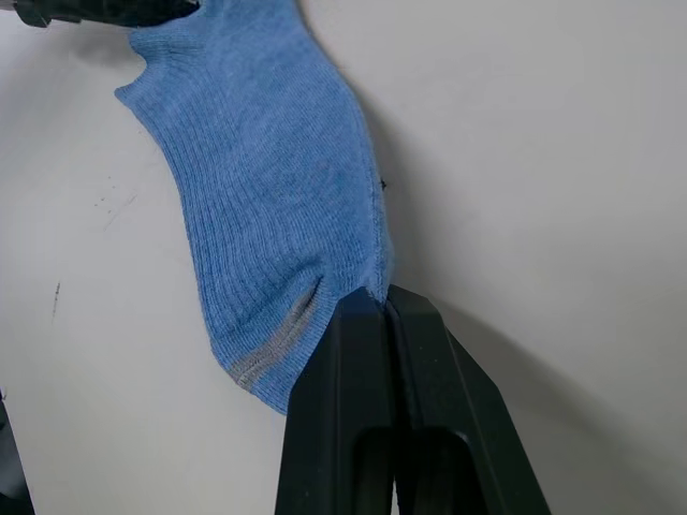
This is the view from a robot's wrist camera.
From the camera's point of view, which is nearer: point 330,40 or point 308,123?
point 308,123
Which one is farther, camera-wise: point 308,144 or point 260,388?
point 308,144
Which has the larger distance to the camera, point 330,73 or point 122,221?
point 122,221
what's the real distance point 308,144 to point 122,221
0.100 m
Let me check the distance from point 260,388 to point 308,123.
0.085 m
